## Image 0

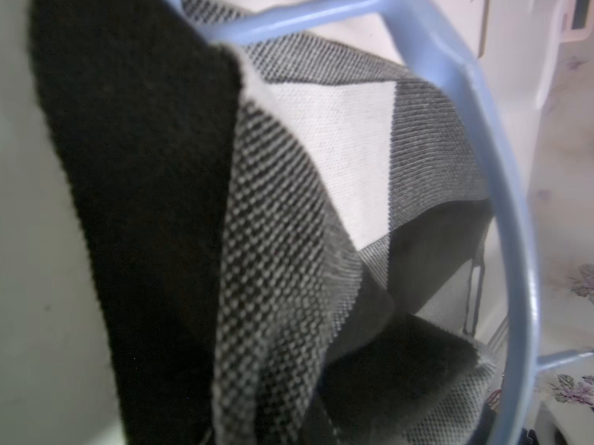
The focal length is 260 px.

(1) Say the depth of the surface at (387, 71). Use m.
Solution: ~0.122 m
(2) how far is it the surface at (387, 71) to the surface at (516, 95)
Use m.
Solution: ~0.165 m
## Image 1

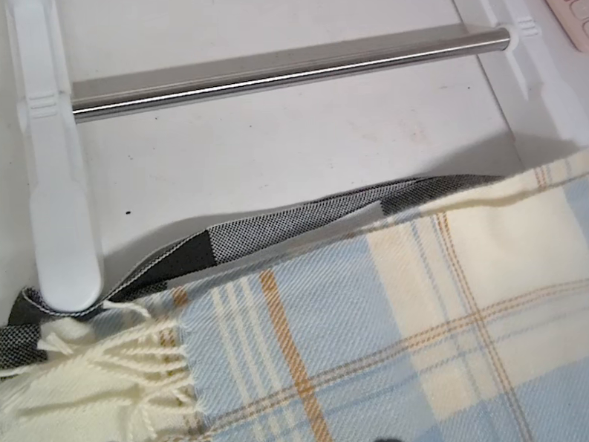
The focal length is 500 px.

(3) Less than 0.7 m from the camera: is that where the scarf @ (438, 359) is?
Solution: yes
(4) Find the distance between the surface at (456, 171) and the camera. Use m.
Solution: ~0.404 m
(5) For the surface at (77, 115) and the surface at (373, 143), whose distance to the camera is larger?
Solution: the surface at (373, 143)
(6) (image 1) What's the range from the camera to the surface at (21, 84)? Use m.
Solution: ~0.287 m
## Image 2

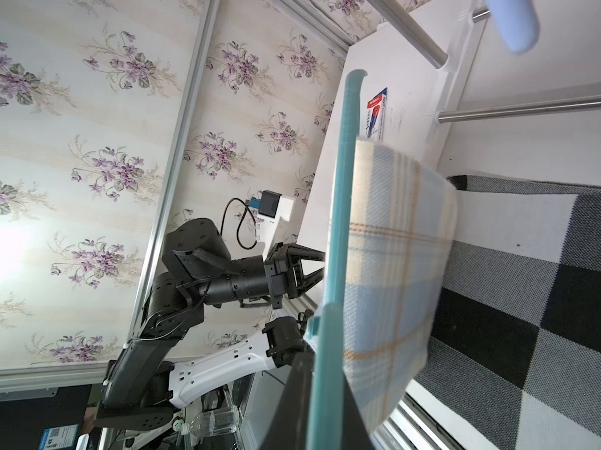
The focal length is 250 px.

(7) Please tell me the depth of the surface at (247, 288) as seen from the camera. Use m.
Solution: ~0.352 m
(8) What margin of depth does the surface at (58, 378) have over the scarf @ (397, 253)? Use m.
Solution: ~0.434 m
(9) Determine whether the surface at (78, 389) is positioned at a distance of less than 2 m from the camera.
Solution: yes
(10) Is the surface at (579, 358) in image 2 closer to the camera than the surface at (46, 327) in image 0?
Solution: no
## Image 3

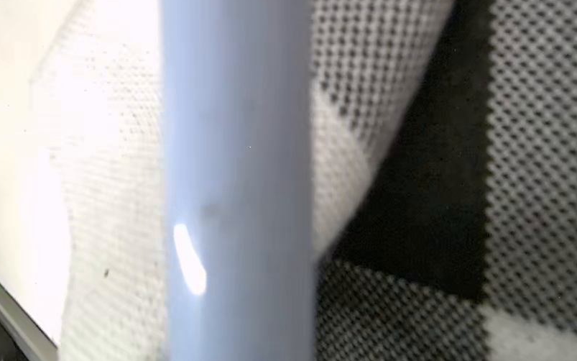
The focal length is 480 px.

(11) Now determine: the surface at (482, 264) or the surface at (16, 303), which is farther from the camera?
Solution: the surface at (16, 303)
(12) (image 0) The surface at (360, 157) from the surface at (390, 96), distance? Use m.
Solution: ~0.033 m
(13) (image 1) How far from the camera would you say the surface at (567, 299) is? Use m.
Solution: ~0.363 m
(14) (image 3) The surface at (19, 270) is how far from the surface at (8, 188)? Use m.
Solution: ~0.046 m
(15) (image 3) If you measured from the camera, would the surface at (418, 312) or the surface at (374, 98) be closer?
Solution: the surface at (374, 98)
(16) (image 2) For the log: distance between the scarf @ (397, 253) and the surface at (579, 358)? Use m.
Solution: ~0.243 m
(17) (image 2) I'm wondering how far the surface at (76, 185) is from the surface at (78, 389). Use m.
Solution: ~0.523 m
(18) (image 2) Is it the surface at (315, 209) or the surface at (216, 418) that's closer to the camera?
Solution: the surface at (315, 209)
